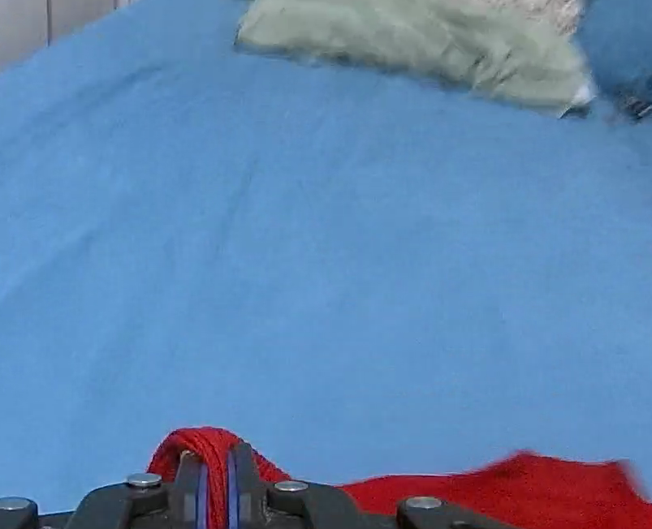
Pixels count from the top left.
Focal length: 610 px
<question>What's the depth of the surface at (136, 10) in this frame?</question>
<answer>1.084 meters.</answer>
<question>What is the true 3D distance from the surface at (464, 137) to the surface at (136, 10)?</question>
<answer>0.697 meters.</answer>
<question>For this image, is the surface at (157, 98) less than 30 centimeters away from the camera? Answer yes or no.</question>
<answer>No.</answer>
